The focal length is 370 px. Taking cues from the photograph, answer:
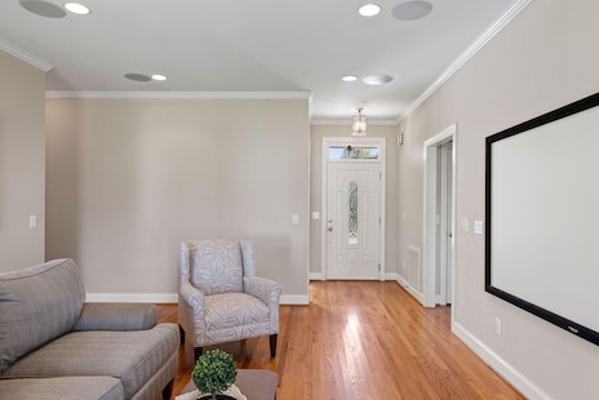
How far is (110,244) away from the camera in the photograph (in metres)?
4.65

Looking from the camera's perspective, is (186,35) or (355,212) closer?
(186,35)

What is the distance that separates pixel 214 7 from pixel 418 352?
3.14 metres

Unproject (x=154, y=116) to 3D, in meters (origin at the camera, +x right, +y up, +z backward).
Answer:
(-1.79, 1.03, -4.69)

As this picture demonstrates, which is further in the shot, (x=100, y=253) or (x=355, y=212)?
(x=355, y=212)

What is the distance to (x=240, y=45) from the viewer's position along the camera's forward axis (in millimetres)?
3250

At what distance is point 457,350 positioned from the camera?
3175mm

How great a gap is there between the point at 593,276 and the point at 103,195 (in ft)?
15.8

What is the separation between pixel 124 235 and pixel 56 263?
240 centimetres

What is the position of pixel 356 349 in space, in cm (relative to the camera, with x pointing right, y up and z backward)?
(51, -131, -321)

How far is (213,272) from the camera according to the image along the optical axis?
3.36 m

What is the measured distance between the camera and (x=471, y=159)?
3253 mm

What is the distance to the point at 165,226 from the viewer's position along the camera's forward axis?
15.2 feet

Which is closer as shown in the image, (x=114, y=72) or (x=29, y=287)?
(x=29, y=287)

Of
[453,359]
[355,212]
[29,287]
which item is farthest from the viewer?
[355,212]

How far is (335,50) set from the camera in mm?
3306

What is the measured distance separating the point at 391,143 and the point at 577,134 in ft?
13.9

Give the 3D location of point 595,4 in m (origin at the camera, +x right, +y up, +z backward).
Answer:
(1.48, 0.97, -1.84)

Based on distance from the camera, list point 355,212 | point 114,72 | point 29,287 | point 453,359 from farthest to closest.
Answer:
point 355,212 → point 114,72 → point 453,359 → point 29,287

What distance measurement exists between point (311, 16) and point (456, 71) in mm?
1670

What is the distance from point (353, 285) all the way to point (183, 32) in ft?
13.7

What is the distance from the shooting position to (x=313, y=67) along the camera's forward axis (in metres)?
3.73

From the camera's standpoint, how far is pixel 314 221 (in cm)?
613
